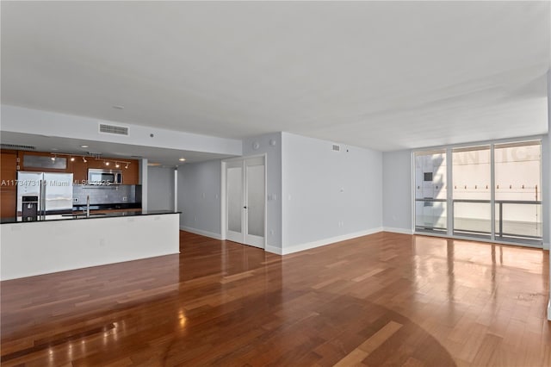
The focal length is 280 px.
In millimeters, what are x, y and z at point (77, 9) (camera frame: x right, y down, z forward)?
(-1341, -1178, 1903)

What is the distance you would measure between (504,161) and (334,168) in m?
4.34

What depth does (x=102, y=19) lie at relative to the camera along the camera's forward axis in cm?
202

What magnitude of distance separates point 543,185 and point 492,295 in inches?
183

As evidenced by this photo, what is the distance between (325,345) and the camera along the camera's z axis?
8.25 feet

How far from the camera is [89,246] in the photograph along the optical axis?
203 inches

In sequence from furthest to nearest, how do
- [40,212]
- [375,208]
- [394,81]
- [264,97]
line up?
1. [375,208]
2. [40,212]
3. [264,97]
4. [394,81]

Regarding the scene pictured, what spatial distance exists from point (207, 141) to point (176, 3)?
15.6 ft

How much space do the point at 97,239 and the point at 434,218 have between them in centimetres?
870

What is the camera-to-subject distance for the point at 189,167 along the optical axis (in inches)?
359

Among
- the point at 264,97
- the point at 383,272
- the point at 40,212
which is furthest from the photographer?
the point at 40,212

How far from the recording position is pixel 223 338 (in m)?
2.64

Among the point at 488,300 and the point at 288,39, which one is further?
the point at 488,300

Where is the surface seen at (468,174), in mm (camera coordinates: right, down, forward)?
(5366, -251, 7820)

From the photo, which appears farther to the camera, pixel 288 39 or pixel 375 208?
pixel 375 208

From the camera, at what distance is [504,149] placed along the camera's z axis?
23.9 ft

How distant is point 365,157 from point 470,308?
5.82 meters

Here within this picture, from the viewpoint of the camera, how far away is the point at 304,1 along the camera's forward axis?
6.02 ft

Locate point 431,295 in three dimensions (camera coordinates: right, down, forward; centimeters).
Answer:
(203, 146, 366)

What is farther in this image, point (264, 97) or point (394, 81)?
point (264, 97)

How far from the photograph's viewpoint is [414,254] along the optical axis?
598 cm

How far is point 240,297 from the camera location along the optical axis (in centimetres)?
363

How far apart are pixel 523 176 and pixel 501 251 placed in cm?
225
